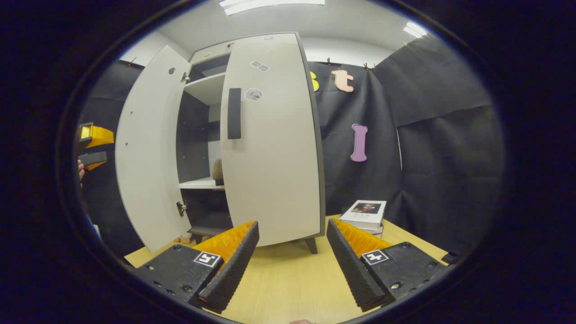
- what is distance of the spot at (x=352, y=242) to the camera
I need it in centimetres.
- 9 centimetres
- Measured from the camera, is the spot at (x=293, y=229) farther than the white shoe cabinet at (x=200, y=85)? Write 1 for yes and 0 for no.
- 0
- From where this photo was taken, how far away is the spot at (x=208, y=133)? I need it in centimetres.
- 65 centimetres
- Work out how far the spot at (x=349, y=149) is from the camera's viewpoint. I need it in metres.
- 0.89 metres
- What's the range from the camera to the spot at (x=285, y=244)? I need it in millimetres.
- 480 millimetres
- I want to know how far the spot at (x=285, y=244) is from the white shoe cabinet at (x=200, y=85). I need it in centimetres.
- 80 centimetres
